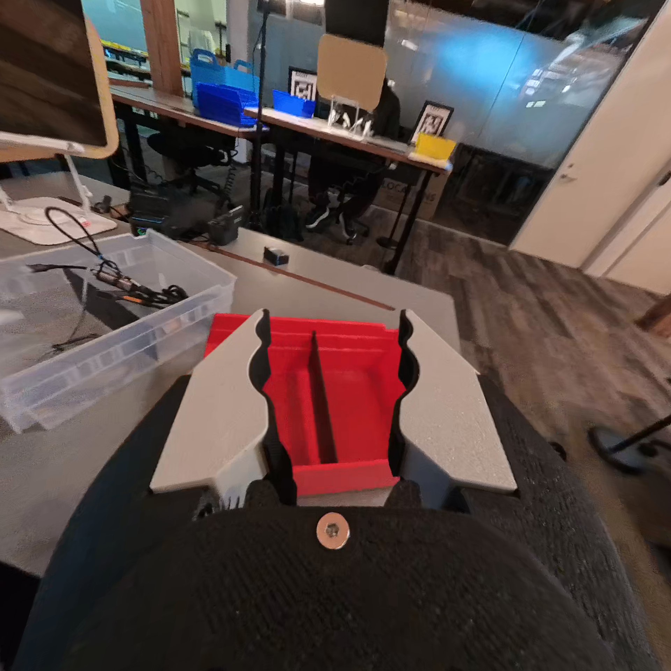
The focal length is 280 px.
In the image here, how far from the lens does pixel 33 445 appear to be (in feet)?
0.997

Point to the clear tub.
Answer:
(120, 345)

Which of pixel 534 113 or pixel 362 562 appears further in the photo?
pixel 534 113

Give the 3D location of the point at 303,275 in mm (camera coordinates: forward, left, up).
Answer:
(702, 79, 150)

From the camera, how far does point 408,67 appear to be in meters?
2.968

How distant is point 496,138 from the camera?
313.0 cm

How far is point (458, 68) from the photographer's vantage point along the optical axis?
2883 mm

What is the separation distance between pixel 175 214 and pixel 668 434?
2.606 m

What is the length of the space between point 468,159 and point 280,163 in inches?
97.40

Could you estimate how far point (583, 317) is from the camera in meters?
2.584

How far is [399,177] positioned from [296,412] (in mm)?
1648

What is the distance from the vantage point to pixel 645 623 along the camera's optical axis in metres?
0.887

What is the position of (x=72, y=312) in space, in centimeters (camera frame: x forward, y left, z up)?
(45.4, 42.5, 3.7)

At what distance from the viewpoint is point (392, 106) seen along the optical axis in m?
2.196

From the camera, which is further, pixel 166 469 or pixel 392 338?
pixel 392 338

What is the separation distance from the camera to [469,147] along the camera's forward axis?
3.236m

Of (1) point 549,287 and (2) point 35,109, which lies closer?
(2) point 35,109

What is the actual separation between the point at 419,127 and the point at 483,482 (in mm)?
2896
